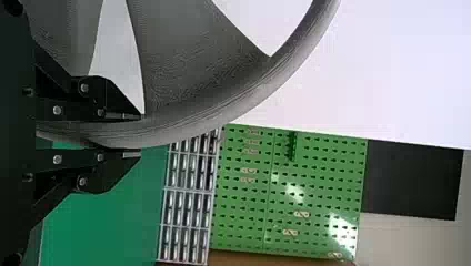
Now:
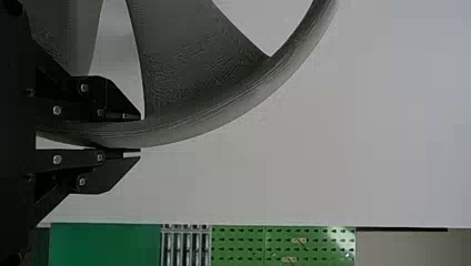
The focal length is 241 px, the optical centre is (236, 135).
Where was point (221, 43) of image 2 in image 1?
moved
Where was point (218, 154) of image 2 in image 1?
hidden
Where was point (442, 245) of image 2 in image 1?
[449, 234]
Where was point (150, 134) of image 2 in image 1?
moved
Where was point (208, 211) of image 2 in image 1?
hidden
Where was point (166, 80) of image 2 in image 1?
moved
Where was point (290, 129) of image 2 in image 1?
hidden
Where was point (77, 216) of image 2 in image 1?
hidden
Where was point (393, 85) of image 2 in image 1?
out of view
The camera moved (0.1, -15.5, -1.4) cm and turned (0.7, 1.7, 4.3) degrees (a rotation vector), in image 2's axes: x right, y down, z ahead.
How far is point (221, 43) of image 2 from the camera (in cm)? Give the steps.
In image 1: it moved, so can't triangulate
Estimated depth ~ 14.3 cm
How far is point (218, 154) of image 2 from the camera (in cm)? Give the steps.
In image 1: hidden, so can't triangulate
Estimated depth ~ 37.8 cm
